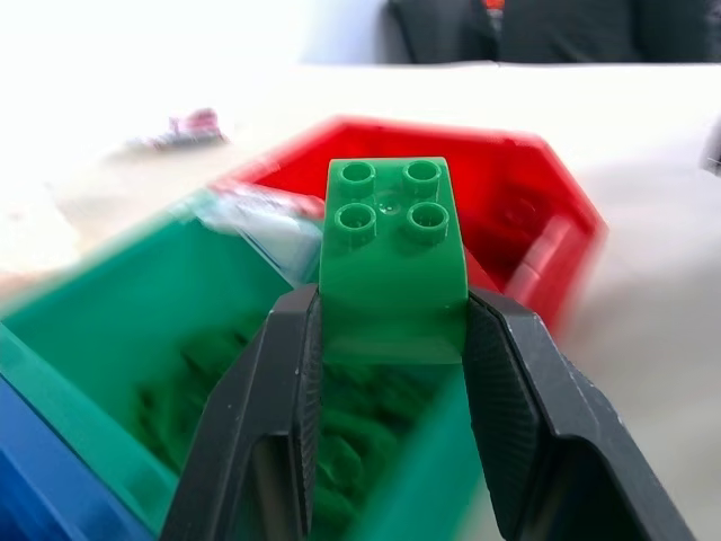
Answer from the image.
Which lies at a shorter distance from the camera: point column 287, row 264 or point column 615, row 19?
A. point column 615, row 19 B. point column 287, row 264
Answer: B.
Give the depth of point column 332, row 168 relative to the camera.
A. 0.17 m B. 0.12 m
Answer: B.
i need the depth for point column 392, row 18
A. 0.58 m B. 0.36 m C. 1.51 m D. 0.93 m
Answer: D.
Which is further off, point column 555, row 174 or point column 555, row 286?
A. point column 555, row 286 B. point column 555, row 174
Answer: B.
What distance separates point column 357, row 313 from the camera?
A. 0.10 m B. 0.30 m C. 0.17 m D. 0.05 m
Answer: A.
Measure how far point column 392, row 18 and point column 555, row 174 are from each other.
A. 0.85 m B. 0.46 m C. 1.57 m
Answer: A.
